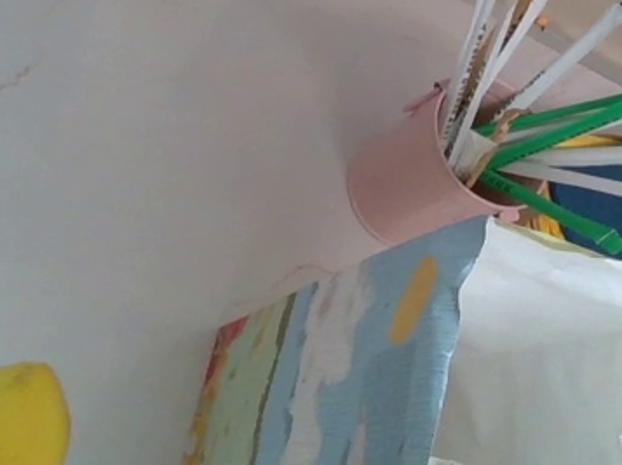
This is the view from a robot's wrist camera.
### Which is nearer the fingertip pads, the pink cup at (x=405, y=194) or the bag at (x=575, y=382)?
the bag

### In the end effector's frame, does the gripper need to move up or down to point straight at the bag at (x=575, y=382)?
down

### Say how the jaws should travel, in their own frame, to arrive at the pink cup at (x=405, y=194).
2 mm to the right; 156 mm down; 326 mm forward

